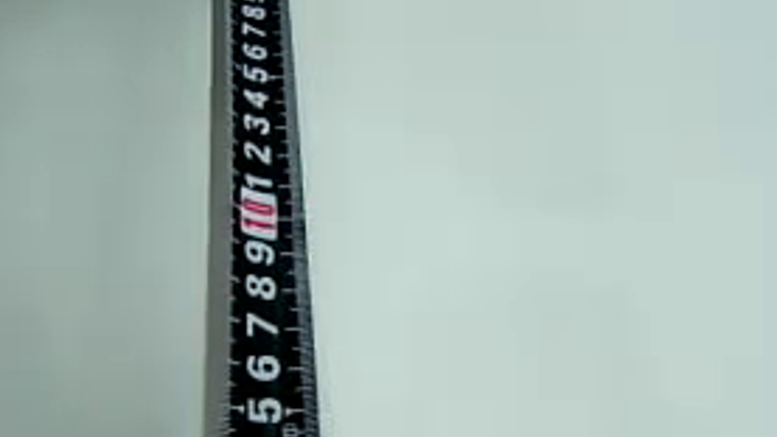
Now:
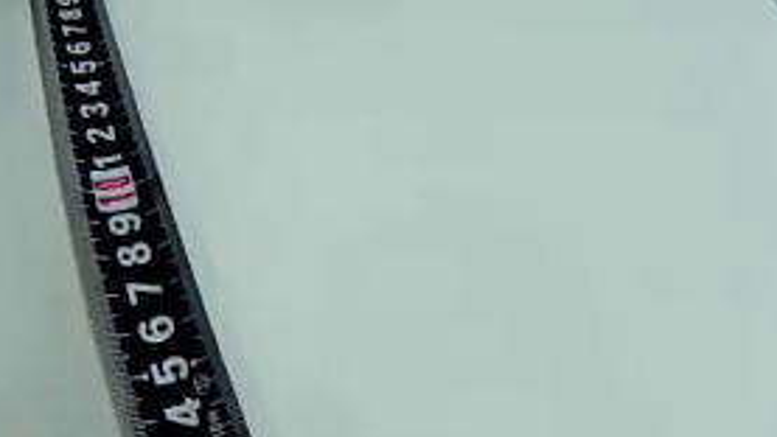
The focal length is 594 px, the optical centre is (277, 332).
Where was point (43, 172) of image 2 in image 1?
[193, 199]
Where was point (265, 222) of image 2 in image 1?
[389, 321]
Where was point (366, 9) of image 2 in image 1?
[540, 123]
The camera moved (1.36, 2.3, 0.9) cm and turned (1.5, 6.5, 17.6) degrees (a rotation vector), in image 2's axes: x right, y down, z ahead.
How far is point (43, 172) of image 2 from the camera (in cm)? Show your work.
Same point in image 1: (193, 199)
Lens distortion: too large to triangulate
Depth by eye ≈ 15.4 cm
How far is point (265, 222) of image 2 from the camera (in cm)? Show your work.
Same point in image 1: (389, 321)
Lens distortion: small
With the camera's turn undone = (389, 321) rotated by (-1.5, -6.5, -17.6) degrees = (315, 314)
Disparity in y = 314 − 222 = 92 px
Pixels from centre = 314 − 332 = -18 px
Depth = (focal length × move down − pixels from centre × move ahead) ÷ disparity = (594 × 2.3 − (-18) × 0.9) ÷ 92 = (1366.2 − (-16.2)) ÷ 92 = 1382.4 ÷ 92 = 15.0 cm
